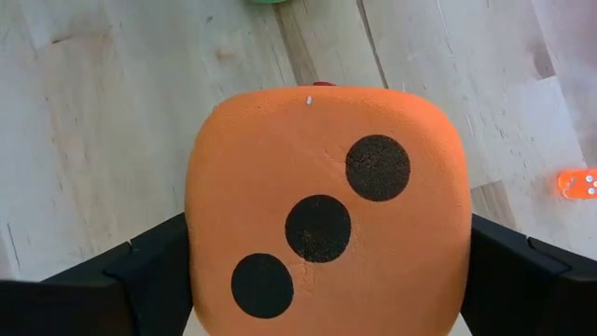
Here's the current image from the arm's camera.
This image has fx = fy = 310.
**Question:** Along the direction of approach, how far does the tiny orange die lie ahead of the tips?
**Answer:** 3.9 centimeters

**Question:** The tiny orange die, relative to the gripper: left side or right side?
**Answer:** right

